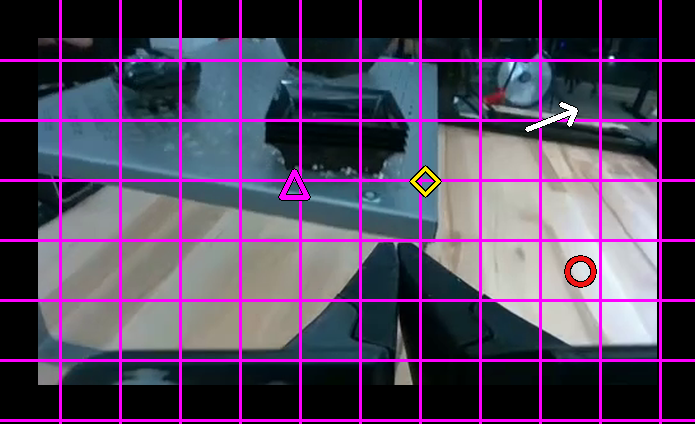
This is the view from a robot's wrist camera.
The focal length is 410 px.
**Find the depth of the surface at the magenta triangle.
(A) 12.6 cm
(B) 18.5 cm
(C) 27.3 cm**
B

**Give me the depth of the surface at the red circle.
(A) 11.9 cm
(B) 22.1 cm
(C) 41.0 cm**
C

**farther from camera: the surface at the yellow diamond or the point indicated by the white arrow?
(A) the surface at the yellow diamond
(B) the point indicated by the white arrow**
B

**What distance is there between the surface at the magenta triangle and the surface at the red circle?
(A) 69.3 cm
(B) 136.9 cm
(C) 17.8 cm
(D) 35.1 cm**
D

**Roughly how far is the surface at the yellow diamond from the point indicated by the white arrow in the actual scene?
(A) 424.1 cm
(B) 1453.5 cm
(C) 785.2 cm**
A

